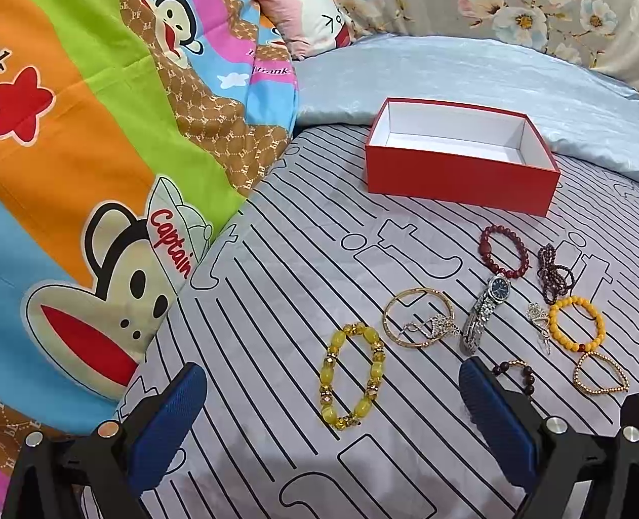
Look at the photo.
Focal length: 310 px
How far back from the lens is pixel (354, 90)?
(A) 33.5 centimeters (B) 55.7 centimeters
(B)
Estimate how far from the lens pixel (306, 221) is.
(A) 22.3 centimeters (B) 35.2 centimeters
(B)
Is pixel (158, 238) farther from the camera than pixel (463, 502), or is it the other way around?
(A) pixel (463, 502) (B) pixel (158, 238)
(B)
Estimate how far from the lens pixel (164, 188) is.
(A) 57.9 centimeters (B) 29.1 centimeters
(B)
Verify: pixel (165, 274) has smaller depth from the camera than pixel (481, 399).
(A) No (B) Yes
(A)
